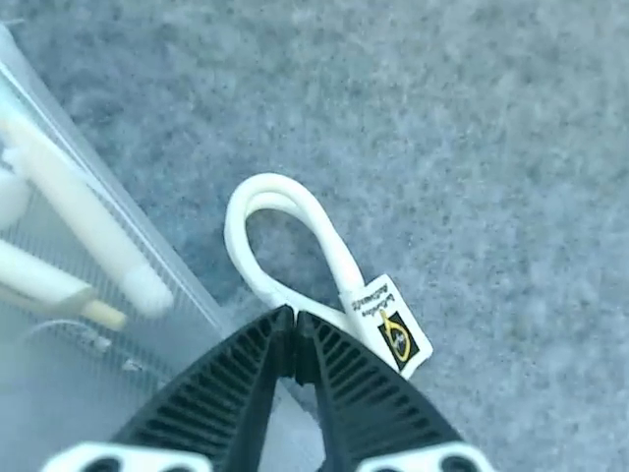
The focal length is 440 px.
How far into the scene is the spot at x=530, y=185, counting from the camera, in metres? 0.155
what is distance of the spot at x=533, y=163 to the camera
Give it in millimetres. 157
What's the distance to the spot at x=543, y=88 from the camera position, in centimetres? 16.3
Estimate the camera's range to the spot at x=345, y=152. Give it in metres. 0.156
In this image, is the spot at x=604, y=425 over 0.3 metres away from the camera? no
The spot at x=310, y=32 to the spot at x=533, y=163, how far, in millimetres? 93
